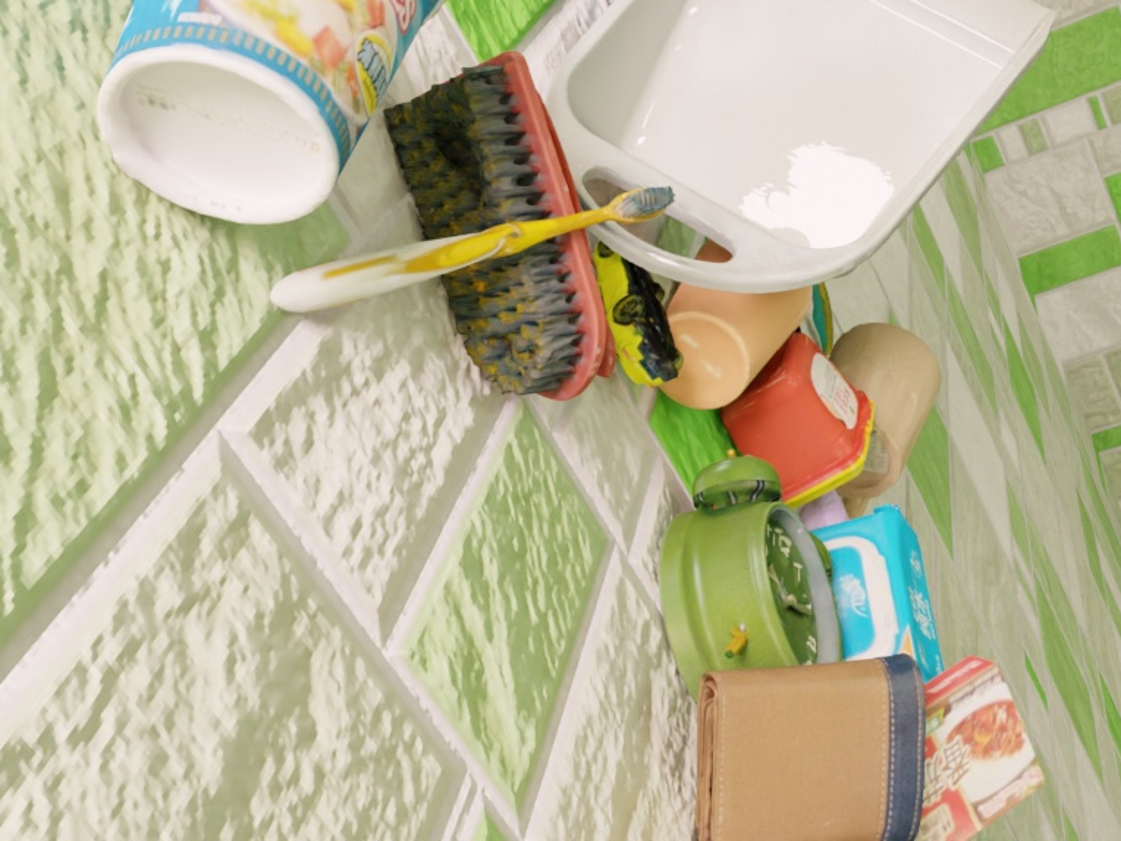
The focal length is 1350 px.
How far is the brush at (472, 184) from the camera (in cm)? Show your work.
Edges: (451, 78), (566, 400)
Real size across the line of sight ~ 14.6 cm
Size in the image = sqrt((566 - 451)**2 + (400 - 78)**2) = 342 px
Distance from the camera = focal length * real size / size in the image = 1350 * 14.6 / 342 = 57.6 cm
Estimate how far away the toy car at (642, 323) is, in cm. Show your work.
Edges: (603, 243), (643, 385)
Real size across the line of sight ~ 7.7 cm
Size in the image = sqrt((643 - 603)**2 + (385 - 243)**2) = 148 px
Distance from the camera = focal length * real size / size in the image = 1350 * 7.7 / 148 = 70.2 cm
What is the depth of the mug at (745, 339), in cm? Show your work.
Edges: (666, 309), (811, 309)
Real size across the line of sight ~ 8.4 cm
Size in the image = 811 - 666 = 145 px
Distance from the camera = focal length * real size / size in the image = 1350 * 8.4 / 145 = 78.2 cm
